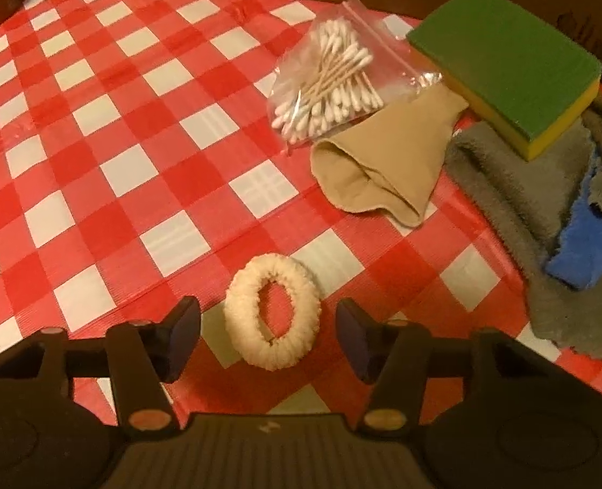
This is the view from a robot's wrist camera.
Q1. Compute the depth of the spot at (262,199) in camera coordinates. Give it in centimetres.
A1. 20.6 centimetres

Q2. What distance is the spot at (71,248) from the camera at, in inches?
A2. 7.3 inches

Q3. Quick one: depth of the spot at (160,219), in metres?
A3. 0.197 metres

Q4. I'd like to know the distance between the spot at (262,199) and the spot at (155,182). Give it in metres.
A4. 0.060 metres

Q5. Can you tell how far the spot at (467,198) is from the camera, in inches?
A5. 8.2 inches

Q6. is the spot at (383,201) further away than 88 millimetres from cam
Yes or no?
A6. yes

